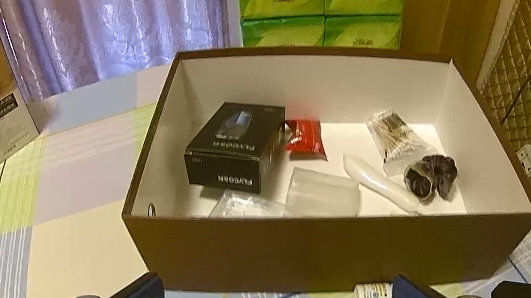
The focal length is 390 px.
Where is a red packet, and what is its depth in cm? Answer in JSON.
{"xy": [305, 137], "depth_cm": 46.3}
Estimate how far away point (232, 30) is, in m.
1.411
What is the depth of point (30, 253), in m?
0.373
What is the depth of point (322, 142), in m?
0.482
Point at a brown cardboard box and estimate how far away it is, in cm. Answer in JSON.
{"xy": [333, 246], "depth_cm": 29.0}
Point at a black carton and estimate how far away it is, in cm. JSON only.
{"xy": [235, 149], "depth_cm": 37.9}
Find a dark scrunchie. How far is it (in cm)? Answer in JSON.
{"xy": [428, 176], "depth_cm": 40.0}
